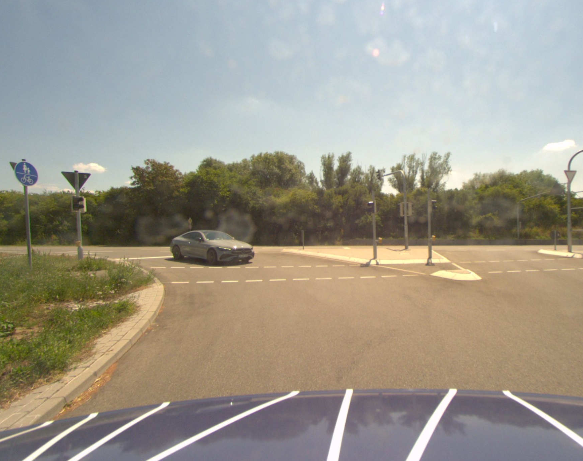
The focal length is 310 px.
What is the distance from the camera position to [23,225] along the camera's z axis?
1758 inches

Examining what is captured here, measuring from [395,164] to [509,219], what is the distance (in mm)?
19520

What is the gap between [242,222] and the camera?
4352 centimetres

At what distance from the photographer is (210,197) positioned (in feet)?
138

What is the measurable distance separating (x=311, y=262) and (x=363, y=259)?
2635 millimetres

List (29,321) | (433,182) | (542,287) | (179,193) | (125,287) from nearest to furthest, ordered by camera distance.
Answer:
1. (29,321)
2. (542,287)
3. (125,287)
4. (179,193)
5. (433,182)

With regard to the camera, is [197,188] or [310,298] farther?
[197,188]

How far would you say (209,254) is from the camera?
13846mm

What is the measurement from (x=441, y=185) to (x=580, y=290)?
48700mm

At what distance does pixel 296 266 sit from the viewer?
13540mm

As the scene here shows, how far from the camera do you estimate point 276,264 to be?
14386mm

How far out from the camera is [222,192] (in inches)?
1643

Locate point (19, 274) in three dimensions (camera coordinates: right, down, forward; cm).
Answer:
(-596, 100, 822)

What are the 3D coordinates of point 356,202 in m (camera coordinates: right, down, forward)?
(8.96, -3.64, 39.87)

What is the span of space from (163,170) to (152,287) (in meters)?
36.0

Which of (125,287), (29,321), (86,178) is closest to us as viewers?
(29,321)

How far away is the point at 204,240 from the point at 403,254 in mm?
9869

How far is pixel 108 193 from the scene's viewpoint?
141ft

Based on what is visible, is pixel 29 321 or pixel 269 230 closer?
pixel 29 321

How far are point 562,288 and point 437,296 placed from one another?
3.42m

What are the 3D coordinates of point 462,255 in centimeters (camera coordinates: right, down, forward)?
(956, 140, 1551)

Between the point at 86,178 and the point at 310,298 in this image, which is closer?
the point at 310,298

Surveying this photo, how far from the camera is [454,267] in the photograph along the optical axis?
37.1 ft
